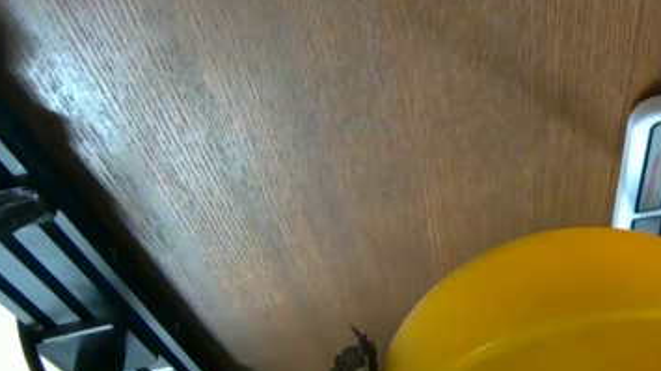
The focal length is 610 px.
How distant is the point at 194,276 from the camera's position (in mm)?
344

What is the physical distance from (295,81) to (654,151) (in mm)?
179

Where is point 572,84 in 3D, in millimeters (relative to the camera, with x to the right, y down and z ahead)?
(112, -46, 267)

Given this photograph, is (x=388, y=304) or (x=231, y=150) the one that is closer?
(x=231, y=150)

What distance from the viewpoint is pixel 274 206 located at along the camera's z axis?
309 millimetres

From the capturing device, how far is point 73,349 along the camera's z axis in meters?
0.335

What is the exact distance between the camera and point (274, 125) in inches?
10.69

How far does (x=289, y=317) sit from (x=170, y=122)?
167mm

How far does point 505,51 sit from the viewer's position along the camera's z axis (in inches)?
9.90

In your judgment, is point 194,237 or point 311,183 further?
point 194,237

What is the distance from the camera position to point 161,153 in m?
0.277

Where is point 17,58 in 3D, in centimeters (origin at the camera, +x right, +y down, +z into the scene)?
(-11.6, -4.8, 23.7)

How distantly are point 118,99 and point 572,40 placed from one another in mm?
192

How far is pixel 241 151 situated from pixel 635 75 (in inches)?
7.34

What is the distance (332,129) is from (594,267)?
203mm

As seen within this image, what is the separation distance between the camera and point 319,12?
0.232 m

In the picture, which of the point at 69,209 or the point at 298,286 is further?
the point at 298,286

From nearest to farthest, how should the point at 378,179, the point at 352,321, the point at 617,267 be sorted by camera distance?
the point at 617,267 < the point at 378,179 < the point at 352,321

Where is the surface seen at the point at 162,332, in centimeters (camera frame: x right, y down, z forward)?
(-9.1, 8.1, 34.7)

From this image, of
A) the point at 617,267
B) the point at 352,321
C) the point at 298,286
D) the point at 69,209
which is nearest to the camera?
the point at 617,267

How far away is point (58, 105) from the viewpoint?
25.4 cm

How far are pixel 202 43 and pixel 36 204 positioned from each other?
0.308ft

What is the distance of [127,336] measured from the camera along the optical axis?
1.109 feet
